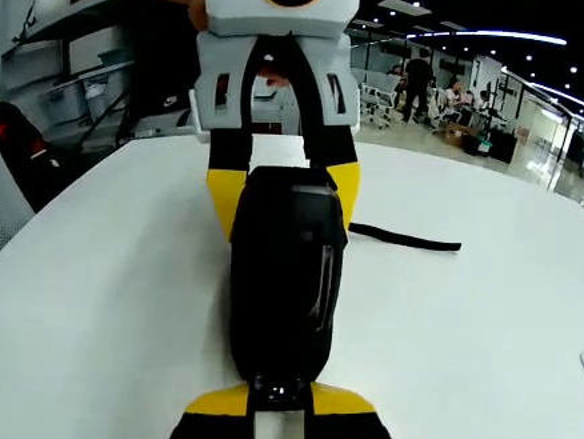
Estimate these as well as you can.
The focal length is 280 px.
Which is the more faraway one, the spot at (x=167, y=207) or the spot at (x=380, y=154)?

The spot at (x=380, y=154)

Depth to the spot at (x=248, y=107), please. Roughly is fine.

148 mm

Out of the spot at (x=490, y=430) and the spot at (x=415, y=268), which is closer in?

The spot at (x=490, y=430)

